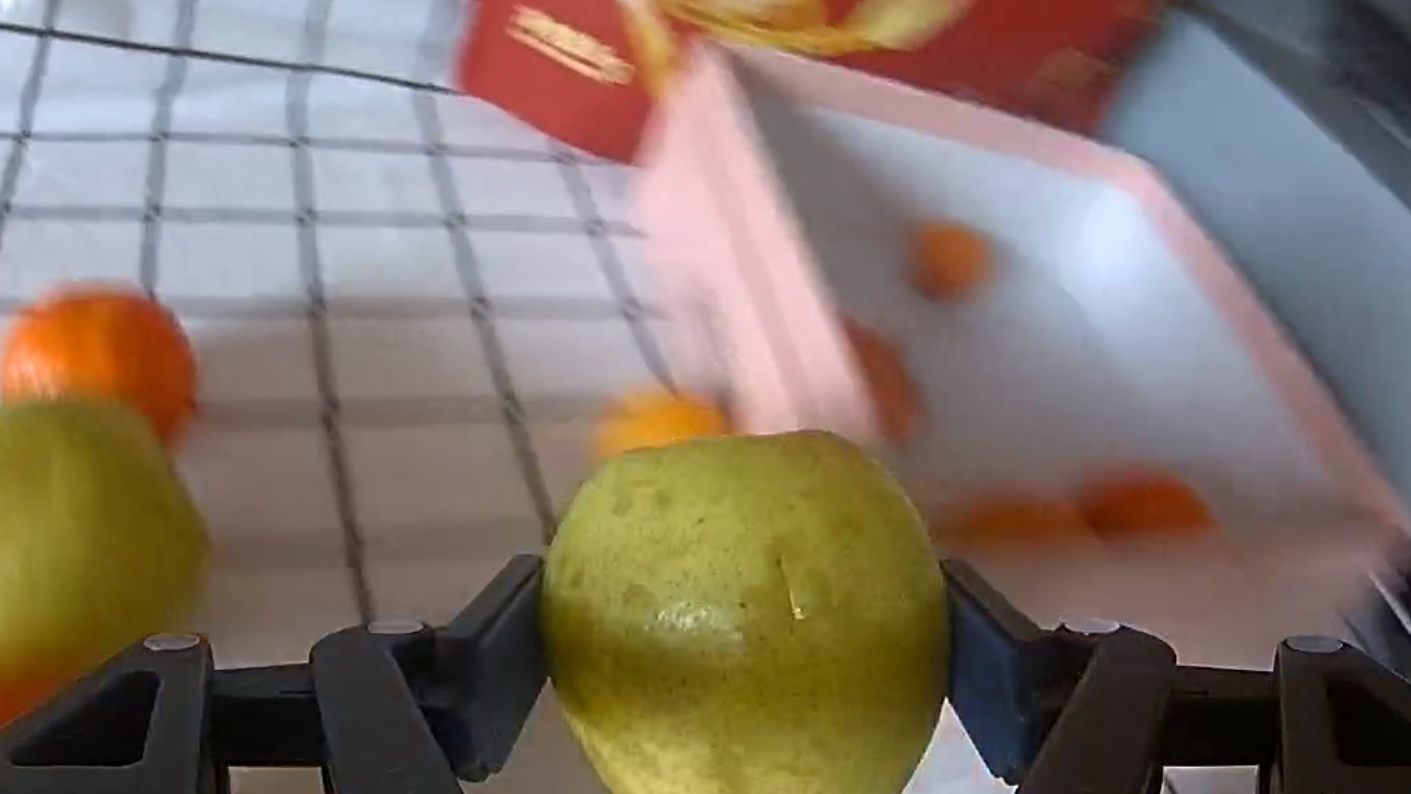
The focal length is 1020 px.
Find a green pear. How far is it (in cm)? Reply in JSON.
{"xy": [743, 639], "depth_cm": 11.4}
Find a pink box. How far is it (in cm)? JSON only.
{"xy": [717, 250], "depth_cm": 27.1}
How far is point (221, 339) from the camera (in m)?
0.241
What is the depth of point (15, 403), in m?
0.143
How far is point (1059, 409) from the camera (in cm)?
35.7
